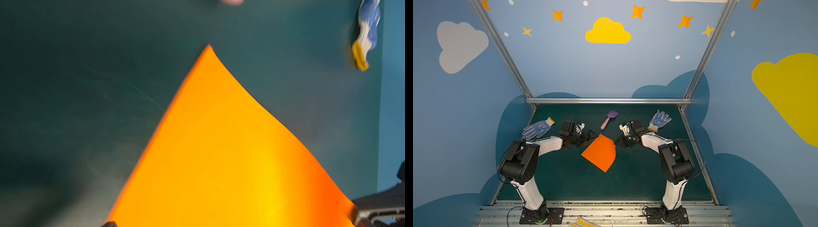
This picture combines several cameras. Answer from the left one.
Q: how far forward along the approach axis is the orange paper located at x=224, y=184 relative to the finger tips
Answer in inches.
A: The orange paper located at x=224, y=184: 2.5 inches.
